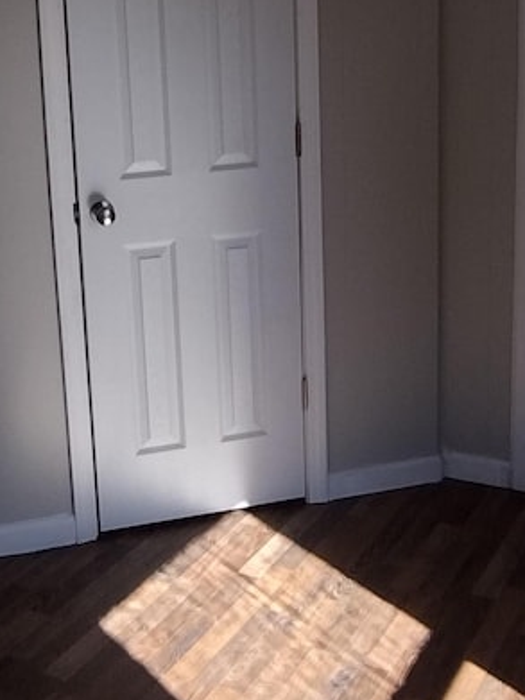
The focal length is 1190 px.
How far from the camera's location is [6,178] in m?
2.94

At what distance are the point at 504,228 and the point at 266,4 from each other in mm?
913

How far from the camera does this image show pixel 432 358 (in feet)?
11.5

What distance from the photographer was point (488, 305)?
342 cm

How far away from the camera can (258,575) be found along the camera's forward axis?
3.11 meters

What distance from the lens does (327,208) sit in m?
3.24

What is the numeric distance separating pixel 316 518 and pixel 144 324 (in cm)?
75

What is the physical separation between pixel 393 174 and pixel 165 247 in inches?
26.5

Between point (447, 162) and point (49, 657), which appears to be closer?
point (49, 657)

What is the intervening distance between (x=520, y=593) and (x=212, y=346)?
1001 mm

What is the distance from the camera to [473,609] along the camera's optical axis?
295 centimetres

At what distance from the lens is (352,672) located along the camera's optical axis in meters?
2.71

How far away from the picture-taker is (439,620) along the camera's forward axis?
115 inches

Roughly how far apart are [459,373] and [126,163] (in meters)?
1.18

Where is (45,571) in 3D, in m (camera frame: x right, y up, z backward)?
(-0.56, -0.57, -3.15)

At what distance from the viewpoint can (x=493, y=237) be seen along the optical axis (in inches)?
132

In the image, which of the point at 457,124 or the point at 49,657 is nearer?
the point at 49,657

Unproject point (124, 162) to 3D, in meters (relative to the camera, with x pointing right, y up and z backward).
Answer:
(-0.35, 0.48, -3.02)

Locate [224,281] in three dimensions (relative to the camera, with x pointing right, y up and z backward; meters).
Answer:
(-0.10, 0.19, -3.21)

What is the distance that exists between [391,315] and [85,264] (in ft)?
2.97
